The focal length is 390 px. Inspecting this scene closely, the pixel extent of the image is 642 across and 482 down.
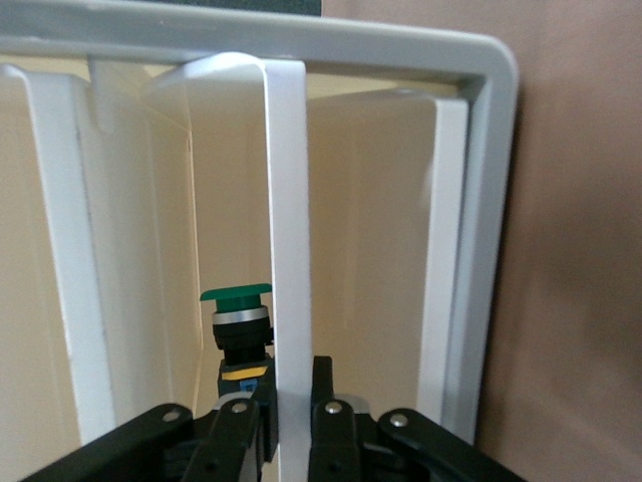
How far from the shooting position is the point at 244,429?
4.14 inches

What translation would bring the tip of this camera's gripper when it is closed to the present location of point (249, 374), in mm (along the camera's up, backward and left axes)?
(1, -20, 25)

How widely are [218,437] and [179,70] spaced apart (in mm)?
110

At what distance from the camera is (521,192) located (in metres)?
0.146

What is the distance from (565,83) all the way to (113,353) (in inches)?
7.06

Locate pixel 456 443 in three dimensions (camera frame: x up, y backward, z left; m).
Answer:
(-0.052, -0.101, -0.035)

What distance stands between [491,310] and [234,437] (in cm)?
11.7

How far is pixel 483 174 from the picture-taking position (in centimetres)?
14.7

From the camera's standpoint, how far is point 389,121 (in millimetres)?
195

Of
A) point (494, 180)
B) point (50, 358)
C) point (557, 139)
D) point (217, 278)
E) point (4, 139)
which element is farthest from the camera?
point (217, 278)

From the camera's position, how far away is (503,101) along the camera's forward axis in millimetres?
140

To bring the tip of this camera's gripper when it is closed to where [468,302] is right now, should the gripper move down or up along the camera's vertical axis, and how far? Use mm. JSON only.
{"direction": "up", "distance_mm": 39}

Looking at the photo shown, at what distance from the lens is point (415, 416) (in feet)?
0.366

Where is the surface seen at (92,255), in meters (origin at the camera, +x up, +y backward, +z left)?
(-0.003, -0.125, 0.075)

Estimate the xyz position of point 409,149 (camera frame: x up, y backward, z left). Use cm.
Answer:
(4.4, -17.6, -3.9)

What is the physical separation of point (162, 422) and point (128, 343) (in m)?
0.059

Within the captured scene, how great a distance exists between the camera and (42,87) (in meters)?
0.110

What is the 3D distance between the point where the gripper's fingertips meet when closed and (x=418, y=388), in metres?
0.052

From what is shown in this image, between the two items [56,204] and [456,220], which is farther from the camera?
[456,220]

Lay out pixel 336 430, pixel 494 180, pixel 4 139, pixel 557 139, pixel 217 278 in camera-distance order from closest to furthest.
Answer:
pixel 336 430
pixel 557 139
pixel 494 180
pixel 4 139
pixel 217 278

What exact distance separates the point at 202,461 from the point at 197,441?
21 millimetres

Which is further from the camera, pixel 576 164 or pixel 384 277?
pixel 384 277

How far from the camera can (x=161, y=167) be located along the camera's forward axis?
23.5 cm

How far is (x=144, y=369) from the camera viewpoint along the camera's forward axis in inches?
6.99

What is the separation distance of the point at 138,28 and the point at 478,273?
0.469 ft

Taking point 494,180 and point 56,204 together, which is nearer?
point 56,204

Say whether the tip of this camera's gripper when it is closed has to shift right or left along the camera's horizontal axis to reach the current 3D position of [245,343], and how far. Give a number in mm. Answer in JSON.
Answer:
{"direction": "left", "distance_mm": 29}
